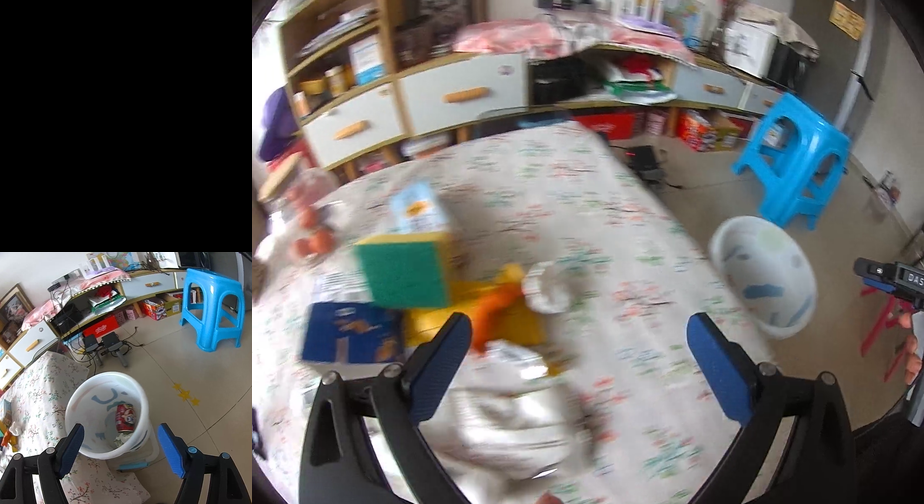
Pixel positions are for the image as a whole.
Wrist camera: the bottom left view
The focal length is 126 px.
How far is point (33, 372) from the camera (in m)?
0.40
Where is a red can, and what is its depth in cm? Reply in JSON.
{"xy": [125, 417], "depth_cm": 37.7}
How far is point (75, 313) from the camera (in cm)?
68.3
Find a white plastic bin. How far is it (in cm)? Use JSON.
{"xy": [107, 412], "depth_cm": 41.2}
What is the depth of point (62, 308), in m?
0.59
